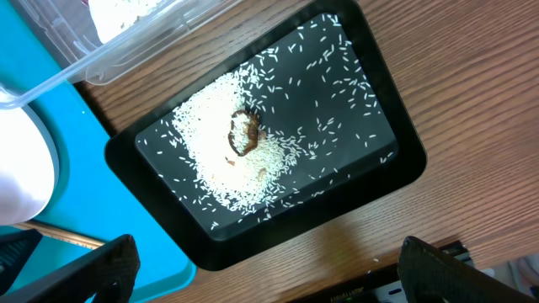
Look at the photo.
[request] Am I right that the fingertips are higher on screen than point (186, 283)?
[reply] Yes.
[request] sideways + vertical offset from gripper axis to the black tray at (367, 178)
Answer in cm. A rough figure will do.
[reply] Right 11 centimeters / down 8 centimeters.
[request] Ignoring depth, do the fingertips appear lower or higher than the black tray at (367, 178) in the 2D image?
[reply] Lower.
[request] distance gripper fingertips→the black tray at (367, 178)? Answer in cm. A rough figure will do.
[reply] 23 centimeters.
